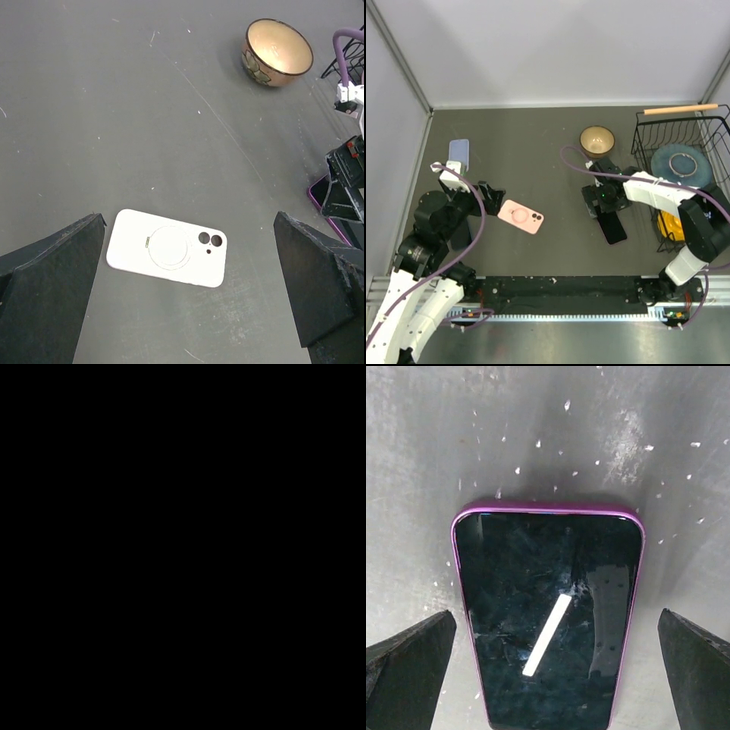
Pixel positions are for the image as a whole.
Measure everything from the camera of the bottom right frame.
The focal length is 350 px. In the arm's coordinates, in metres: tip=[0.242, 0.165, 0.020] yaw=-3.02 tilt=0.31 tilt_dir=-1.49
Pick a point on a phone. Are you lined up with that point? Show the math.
Phone: at (548, 616)
Spot straight below the gripper: (556, 618)
Offset right in the image: about -0.003 m
Offset up in the image: about 0.001 m
Image right, in the arm's axes = (cos(yaw), sin(yaw)) = (cos(-3.02), sin(-3.02)) = (-0.993, -0.121)
Image up, in the arm's axes = (-sin(yaw), cos(yaw)) = (0.121, -0.993)
Move = offset right * image right + offset up * image up = -0.003 * (-0.993, -0.121) + 0.001 * (0.121, -0.993) = (0.003, -0.001) m
New position = tip + move = (0.242, 0.165) + (0.003, -0.001) = (0.245, 0.164) m
Length of the move = sqrt(0.003^2 + (-0.001)^2) = 0.003 m
Lined up (within 0.02 m)? 0.003 < 0.02, so yes
